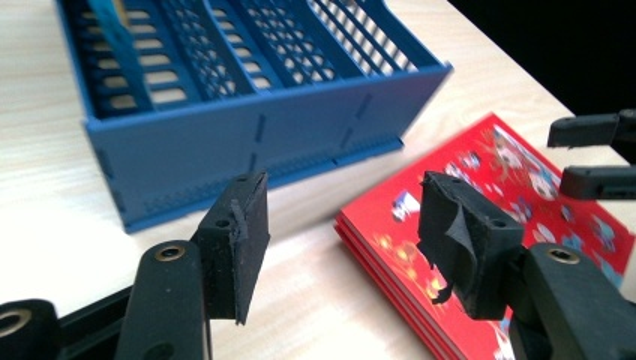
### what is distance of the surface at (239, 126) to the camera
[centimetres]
18.4 cm.

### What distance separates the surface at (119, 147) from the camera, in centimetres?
15.1 cm.

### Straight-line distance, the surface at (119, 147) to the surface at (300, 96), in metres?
0.098 m.

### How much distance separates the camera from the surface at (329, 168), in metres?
0.281 m.

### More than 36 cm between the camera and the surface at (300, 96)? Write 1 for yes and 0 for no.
0

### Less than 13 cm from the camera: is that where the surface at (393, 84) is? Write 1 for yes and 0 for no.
0

